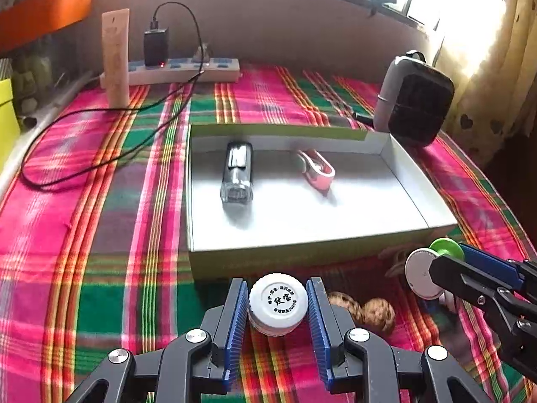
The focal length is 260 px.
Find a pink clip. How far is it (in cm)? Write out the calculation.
Pixel: (317, 168)
Edge pixels: (298, 150), (330, 185)
Size in pixels = √((330 − 298)² + (185 − 150)²) = 47 px
Real size ≈ 4.8 cm
Distance = focal length × real size / size in pixels = 260 × 4.8 / 47 = 26.6 cm
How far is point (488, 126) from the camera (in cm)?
62.0
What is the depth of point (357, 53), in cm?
55.2
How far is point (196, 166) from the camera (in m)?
0.241
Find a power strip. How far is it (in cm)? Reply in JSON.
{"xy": [220, 69], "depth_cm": 37.8}
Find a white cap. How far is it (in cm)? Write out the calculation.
Pixel: (277, 301)
Edge pixels: (276, 336), (280, 273)
Size in pixels = √((280 − 276)² + (336 − 273)²) = 63 px
Real size ≈ 2.8 cm
Distance = focal length × real size / size in pixels = 260 × 2.8 / 63 = 11.6 cm
